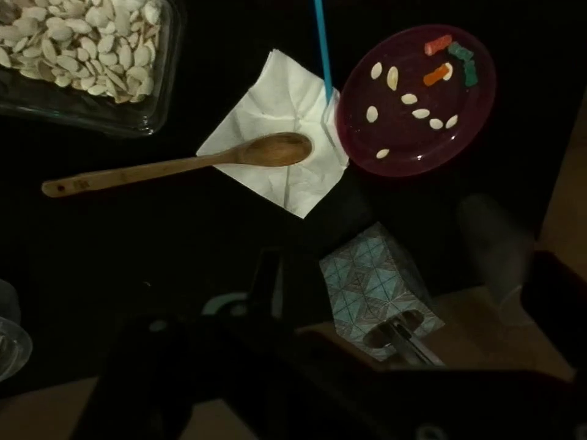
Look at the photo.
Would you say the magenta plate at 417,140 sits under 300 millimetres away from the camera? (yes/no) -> no
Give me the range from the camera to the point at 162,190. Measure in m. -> 0.544 metres
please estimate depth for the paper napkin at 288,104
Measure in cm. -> 48.4 centimetres
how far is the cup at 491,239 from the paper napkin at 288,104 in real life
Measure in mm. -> 325 millimetres
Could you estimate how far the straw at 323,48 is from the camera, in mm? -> 455 millimetres
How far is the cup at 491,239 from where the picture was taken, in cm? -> 58.6 centimetres
